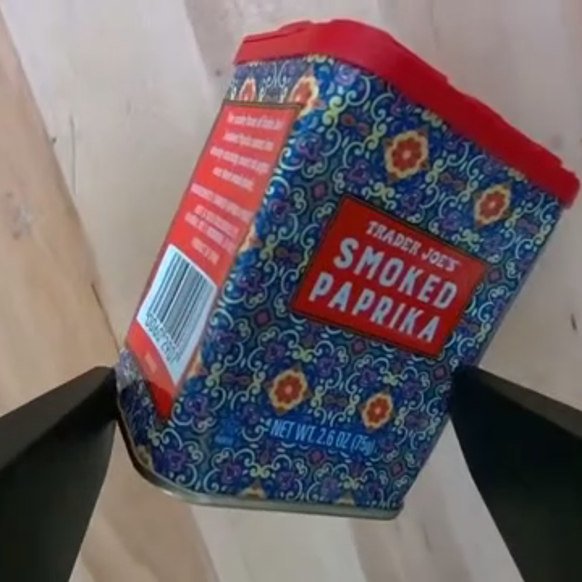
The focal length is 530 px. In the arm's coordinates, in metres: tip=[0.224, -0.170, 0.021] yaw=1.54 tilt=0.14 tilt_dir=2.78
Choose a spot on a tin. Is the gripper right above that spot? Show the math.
Tin: at (350, 275)
Where the gripper would land: (289, 387)
Gap right in the image: about 0.008 m
Gap up in the image: about 0.026 m
Image right, in the arm's axes = (cos(yaw), sin(yaw)) = (cos(1.54), sin(1.54)) = (0.031, 1.000)
Image up, in the arm's axes = (-sin(yaw), cos(yaw)) = (-1.000, 0.031)
Move = gap right * image right + gap up * image up = 0.008 * (0.031, 1.000) + 0.026 * (-1.000, 0.031) = (-0.026, 0.009) m
Goal = tip + move = (0.224, -0.170) + (-0.026, 0.009) = (0.198, -0.161) m
Length of the move = sqrt((-0.026)^2 + 0.009^2) = 0.028 m
Lined up (within 0.02 m)? 0.028 >= 0.02, so no
